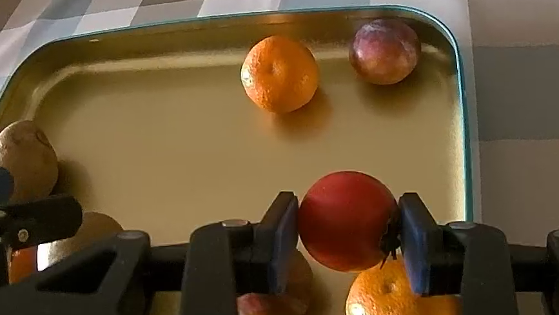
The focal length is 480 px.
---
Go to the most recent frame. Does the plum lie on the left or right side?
Right.
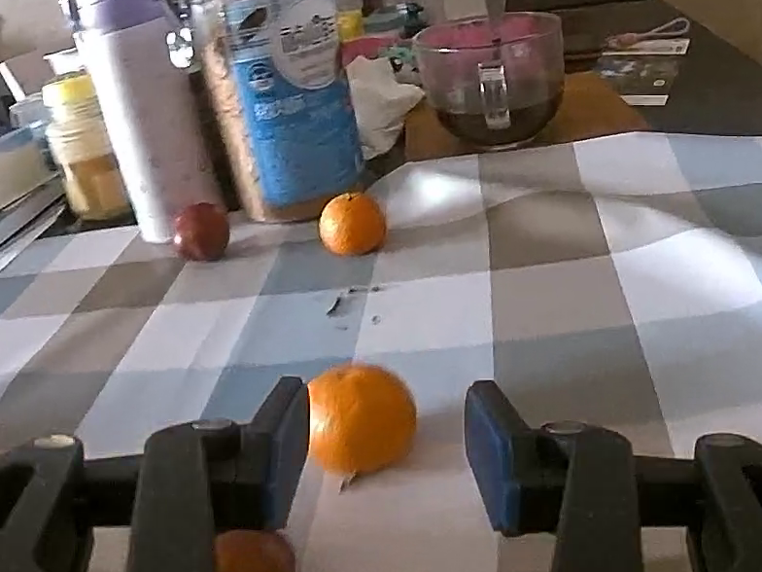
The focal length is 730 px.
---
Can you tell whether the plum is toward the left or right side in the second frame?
Left.
